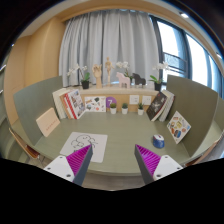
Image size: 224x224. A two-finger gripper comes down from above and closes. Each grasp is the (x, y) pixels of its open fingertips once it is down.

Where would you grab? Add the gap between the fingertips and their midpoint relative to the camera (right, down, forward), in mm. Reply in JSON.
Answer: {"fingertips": [[152, 140], [165, 144]], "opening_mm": 90, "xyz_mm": [278, 183, 447]}

